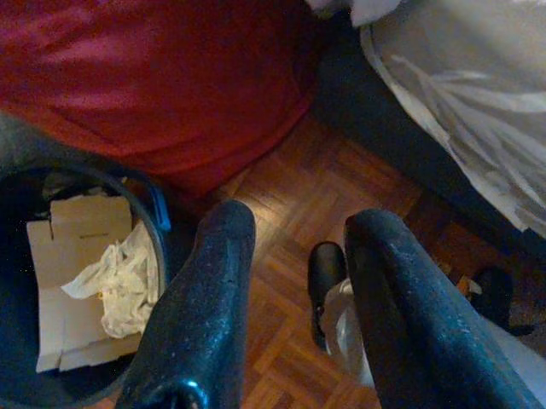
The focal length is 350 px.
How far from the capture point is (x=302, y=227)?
2.117 ft

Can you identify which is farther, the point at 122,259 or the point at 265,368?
the point at 265,368

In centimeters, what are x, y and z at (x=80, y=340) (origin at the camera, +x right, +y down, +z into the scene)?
(-27.4, 19.5, 48.7)

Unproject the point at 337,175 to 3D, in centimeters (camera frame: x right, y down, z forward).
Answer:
(12.3, -5.4, 64.6)

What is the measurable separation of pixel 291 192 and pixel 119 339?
37.2cm

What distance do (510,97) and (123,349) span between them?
0.55 meters

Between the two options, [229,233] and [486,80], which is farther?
[486,80]

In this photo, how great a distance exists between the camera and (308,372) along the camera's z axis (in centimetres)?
62.9

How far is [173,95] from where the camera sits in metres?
0.34

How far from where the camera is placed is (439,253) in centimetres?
62.4

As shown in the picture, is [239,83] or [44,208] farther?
[44,208]

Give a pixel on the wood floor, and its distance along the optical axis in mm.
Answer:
(290, 178), 654 mm

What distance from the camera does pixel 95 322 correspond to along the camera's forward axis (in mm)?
503

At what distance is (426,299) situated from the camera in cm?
6.1

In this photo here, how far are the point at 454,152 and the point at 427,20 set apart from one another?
0.17 meters

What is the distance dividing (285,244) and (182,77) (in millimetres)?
392

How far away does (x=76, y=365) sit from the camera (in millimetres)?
463

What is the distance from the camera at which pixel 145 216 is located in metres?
0.40

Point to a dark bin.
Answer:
[129, 187]
